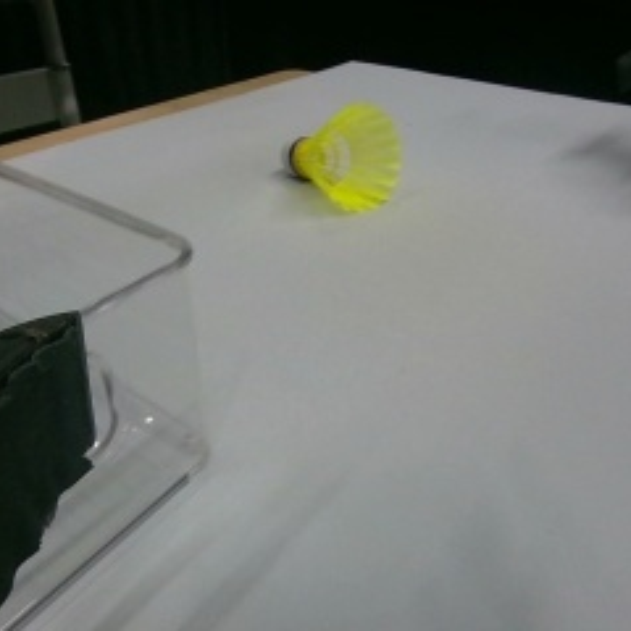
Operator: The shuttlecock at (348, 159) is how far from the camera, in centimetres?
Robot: ~36.1 centimetres
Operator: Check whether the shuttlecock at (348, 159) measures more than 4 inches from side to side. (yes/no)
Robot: No
